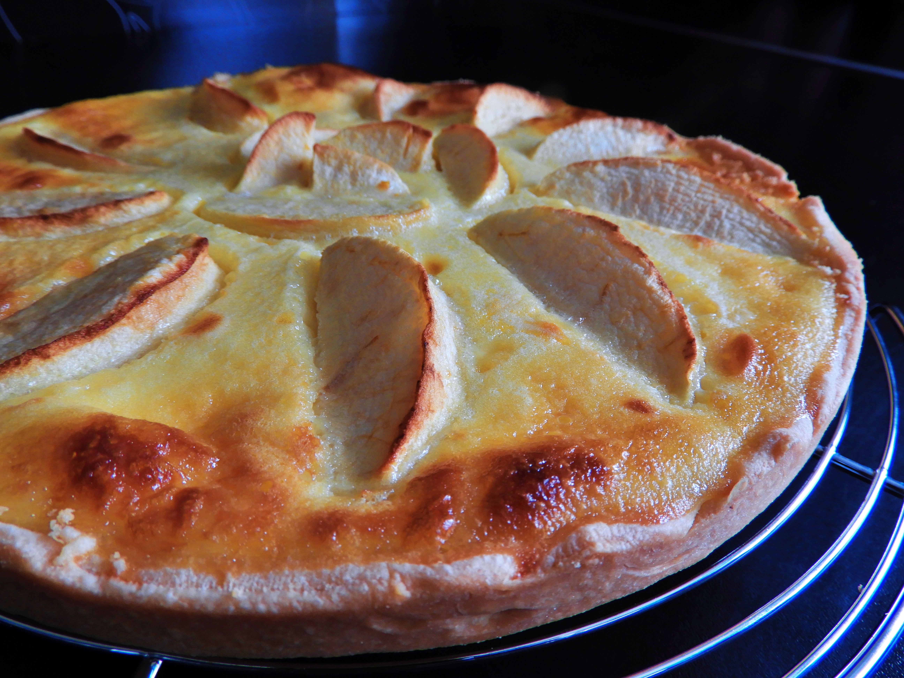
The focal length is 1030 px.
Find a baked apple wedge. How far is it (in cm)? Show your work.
Pixel: (675, 201)
Edge pixels: (550, 173), (805, 241)
Size in the image = √((805 − 550)² + (241 − 173)²) = 264 px
Actual size ≈ 6.3 cm
Depth = focal length × actual size ÷ size in the image = 1030 × 6.3 ÷ 264 = 24.6 cm
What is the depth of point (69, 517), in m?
0.169
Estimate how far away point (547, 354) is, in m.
0.199
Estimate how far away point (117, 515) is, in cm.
17.0
